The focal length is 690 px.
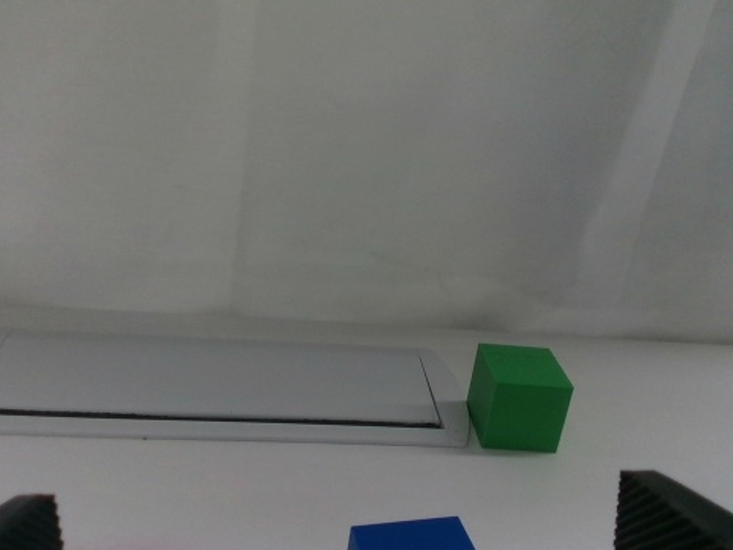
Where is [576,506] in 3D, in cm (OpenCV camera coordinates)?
(12.0, 13.3, 39.9)

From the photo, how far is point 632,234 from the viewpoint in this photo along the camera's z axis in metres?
0.583

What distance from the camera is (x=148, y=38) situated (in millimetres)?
475

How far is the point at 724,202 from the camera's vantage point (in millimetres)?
584

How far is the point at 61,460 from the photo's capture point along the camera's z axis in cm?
37.9

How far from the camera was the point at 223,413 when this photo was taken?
43.6 cm

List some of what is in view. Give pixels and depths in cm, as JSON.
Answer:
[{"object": "green cube", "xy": [518, 399], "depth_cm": 42.6}, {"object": "long grey-framed panel", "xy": [191, 381], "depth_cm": 46.3}]

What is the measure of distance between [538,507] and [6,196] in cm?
43.0

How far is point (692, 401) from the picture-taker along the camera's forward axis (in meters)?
0.520

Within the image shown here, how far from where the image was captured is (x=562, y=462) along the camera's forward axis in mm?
435

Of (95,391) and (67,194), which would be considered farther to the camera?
(67,194)

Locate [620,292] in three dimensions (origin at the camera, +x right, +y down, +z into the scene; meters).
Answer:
(0.222, 0.015, 0.608)

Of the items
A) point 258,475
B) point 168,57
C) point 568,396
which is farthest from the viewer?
point 168,57

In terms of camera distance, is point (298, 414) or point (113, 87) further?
point (113, 87)

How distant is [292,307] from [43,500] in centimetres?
47.4

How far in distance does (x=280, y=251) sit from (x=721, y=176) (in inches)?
14.37

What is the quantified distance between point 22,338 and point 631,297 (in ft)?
1.615

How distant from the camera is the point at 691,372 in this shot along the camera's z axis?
559 millimetres
